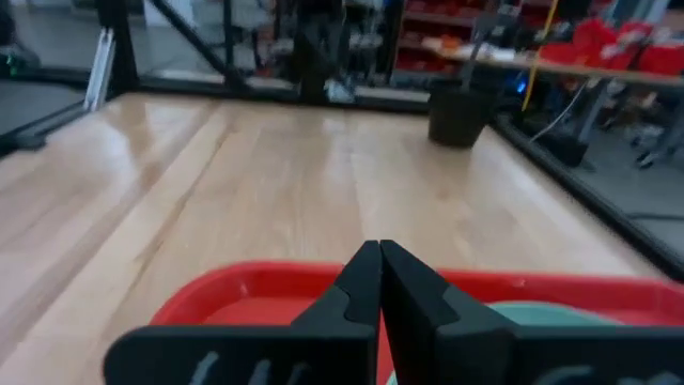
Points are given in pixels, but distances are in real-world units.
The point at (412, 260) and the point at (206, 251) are 258 millimeters apart.
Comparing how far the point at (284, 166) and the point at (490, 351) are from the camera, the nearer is the point at (490, 351).
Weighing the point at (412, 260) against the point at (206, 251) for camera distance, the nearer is the point at (412, 260).
